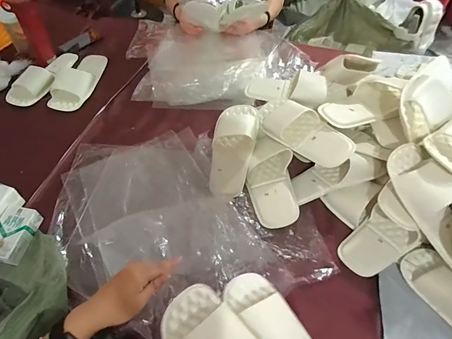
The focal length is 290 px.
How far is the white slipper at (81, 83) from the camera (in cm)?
92.5
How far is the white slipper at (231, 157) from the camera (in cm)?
67.9
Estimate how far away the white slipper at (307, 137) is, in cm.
64.7
